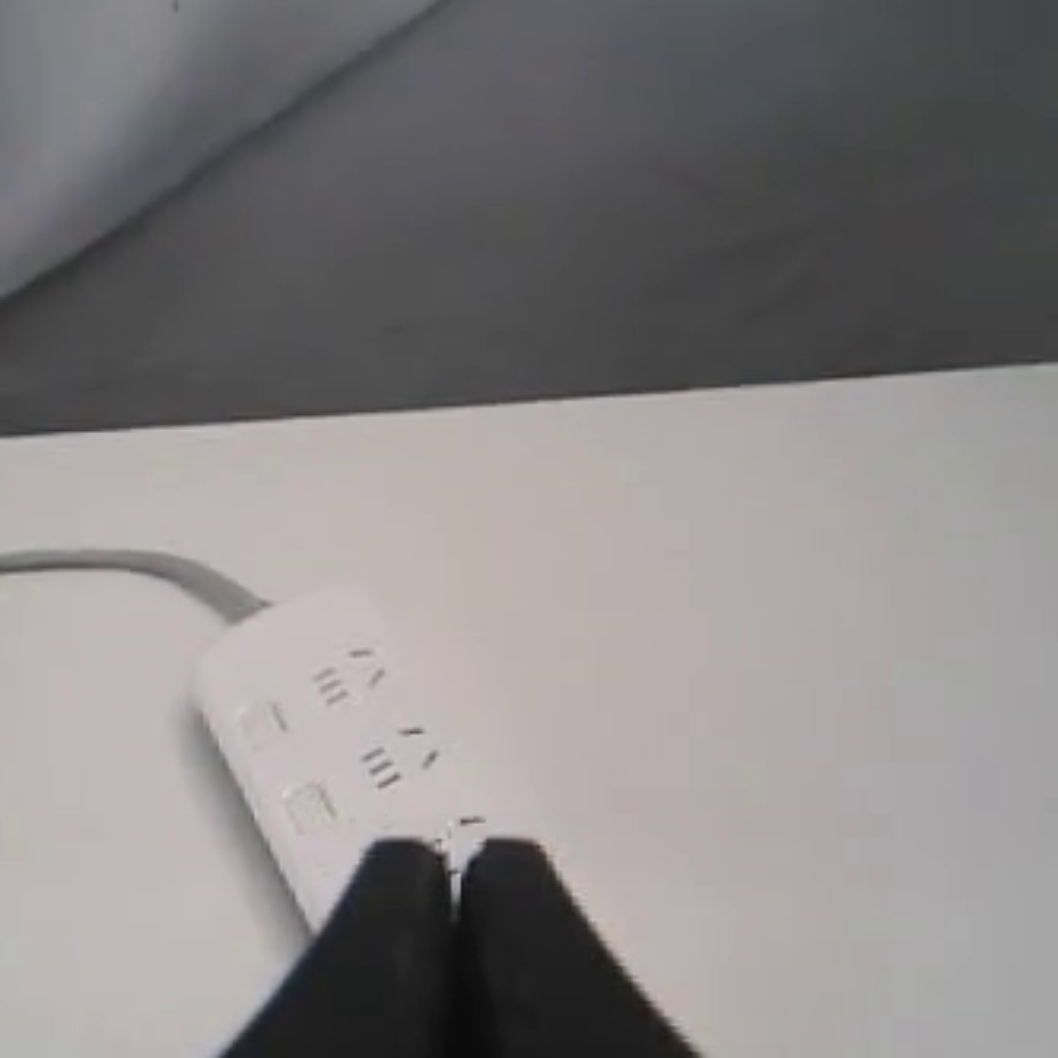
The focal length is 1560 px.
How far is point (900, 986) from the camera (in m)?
0.426
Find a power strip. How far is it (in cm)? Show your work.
Position in the image: (341, 754)
Edge pixels: (249, 800), (430, 707)
Size in the image = sqrt((430 - 249)^2 + (800 - 707)^2) = 203 px
Physical size ≈ 6.4 cm
Depth = focal length * physical size / size in the image = 1560 * 6.4 / 203 = 49.2 cm
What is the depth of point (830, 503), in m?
0.561
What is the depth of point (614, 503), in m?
0.587
